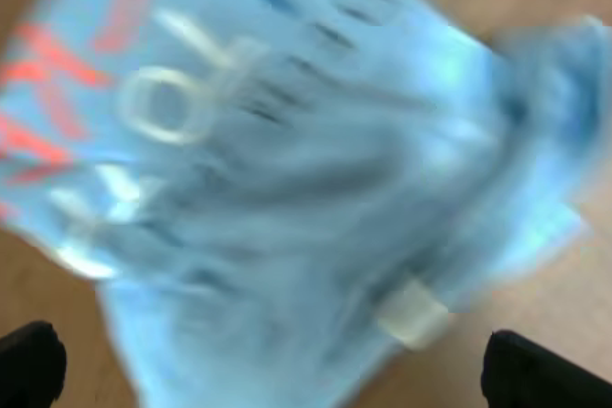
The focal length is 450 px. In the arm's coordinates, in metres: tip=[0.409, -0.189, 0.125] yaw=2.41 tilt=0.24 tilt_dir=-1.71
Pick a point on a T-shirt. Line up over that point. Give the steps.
T-shirt: at (286, 174)
Going straight down, the gripper lands at: (305, 196)
Error right in the image ≈ -0.010 m
Error up in the image ≈ 0.010 m
Image right, in the arm's axes = (cos(yaw), sin(yaw)) = (cos(2.41), sin(2.41)) = (-0.744, 0.668)
Image up, in the arm's axes = (-sin(yaw), cos(yaw)) = (-0.668, -0.744)
Move = error right × image right + error up × image up = -0.010 × (-0.744, 0.668) + 0.010 × (-0.668, -0.744) = (0.001, -0.014) m
Goal = tip + move = (0.409, -0.189) + (0.001, -0.014) = (0.410, -0.203) m
Length of the move = √(0.001² + (-0.014)²) = 0.014 m
Lined up to begin with (within 0.02 m)? 0.014 < 0.02, so yes
